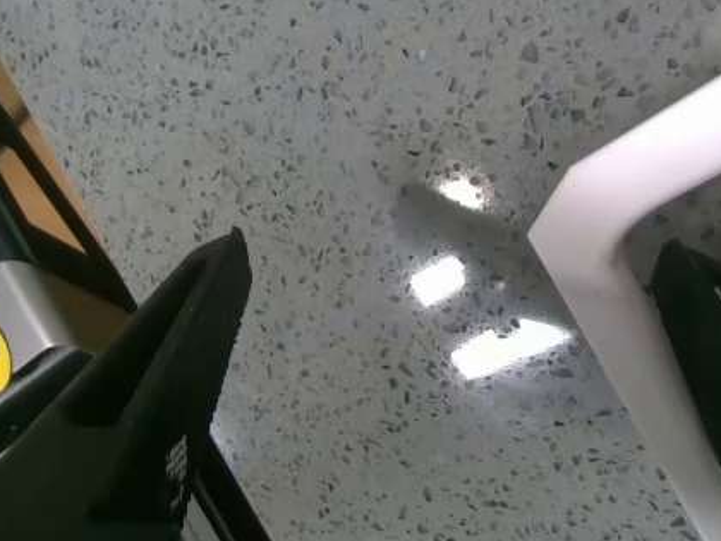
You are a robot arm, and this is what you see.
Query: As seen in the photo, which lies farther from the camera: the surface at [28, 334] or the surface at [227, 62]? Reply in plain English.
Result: I think the surface at [28, 334].
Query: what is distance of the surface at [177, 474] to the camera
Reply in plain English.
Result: I'd estimate 9.1 cm.
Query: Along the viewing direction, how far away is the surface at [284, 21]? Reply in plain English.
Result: Maybe 16.7 cm.
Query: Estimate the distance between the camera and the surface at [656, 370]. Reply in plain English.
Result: 10.3 cm, roughly.
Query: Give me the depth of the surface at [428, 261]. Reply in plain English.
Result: It's roughly 16.1 cm from the lens.
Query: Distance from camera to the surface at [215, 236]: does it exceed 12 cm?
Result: yes
